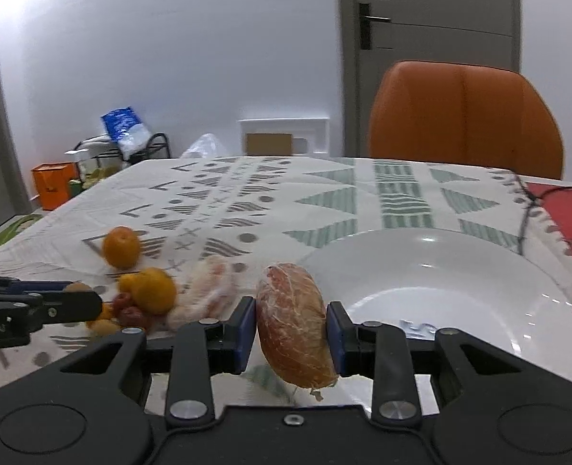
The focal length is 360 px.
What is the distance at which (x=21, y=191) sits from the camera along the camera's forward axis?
216.5 cm

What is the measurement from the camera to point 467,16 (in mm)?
1273

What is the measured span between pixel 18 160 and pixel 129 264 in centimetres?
266.2

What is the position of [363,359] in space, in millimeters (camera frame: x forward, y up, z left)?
(93, -36, -21)

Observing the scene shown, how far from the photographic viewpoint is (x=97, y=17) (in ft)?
5.408

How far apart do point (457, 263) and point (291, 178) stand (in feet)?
0.927

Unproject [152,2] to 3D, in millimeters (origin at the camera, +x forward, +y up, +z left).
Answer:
(1560, 1253, 743)

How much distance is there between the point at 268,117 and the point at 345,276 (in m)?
1.623

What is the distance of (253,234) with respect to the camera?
0.366 meters

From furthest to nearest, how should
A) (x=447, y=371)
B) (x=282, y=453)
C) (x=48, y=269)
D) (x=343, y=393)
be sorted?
(x=48, y=269)
(x=343, y=393)
(x=447, y=371)
(x=282, y=453)

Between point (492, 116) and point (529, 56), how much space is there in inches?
37.78

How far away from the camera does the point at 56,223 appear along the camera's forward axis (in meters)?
0.430

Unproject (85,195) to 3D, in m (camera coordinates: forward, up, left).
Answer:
(0.520, 0.058, 0.329)

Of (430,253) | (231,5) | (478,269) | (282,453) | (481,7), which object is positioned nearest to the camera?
(282,453)

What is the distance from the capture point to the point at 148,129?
6.377ft

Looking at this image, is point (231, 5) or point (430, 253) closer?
point (430, 253)

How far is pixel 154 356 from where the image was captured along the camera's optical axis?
8.5cm

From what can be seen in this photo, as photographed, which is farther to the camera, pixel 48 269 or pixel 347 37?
pixel 347 37

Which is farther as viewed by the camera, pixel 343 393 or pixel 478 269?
pixel 478 269

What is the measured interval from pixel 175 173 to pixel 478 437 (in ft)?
1.908

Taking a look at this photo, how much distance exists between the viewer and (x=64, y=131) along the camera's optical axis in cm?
208.0

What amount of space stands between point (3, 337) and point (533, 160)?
89.7cm

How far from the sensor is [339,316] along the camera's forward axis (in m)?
0.113
